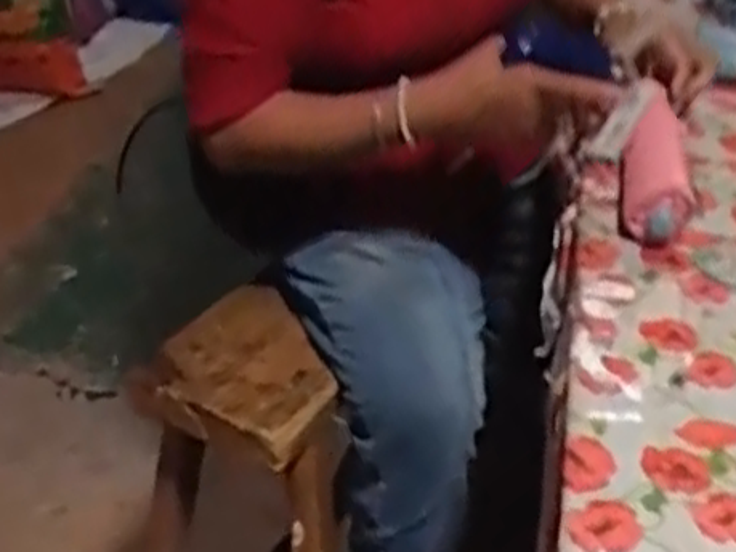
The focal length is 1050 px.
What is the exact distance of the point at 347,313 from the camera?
3.195ft

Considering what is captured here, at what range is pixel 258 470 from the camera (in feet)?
4.716

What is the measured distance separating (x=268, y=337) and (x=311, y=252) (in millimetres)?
97

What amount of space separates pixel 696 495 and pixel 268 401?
449mm

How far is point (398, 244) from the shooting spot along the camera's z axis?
3.386ft

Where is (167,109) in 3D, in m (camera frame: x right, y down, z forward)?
(-0.232, -0.192, 1.223)

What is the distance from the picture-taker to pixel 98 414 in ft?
5.746

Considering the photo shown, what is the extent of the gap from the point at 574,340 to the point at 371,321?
317mm

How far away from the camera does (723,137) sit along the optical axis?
934mm

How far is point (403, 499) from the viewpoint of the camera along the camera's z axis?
3.115ft

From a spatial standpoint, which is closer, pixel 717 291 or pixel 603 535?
pixel 603 535

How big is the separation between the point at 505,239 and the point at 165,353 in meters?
0.355

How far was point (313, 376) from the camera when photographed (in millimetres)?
995

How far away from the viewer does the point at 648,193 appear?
0.792 metres

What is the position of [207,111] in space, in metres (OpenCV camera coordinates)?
(-0.134, -0.138, 0.883)

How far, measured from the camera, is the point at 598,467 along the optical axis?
23.81 inches

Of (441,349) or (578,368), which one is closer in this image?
(578,368)

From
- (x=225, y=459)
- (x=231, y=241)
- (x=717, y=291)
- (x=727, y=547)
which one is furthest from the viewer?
(x=225, y=459)

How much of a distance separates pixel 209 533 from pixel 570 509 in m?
1.004

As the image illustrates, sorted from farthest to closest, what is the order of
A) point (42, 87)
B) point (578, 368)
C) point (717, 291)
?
1. point (42, 87)
2. point (717, 291)
3. point (578, 368)

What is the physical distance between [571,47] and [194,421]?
1.589 ft

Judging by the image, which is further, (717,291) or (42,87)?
(42,87)

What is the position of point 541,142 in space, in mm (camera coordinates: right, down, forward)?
(174, -134, 1043)
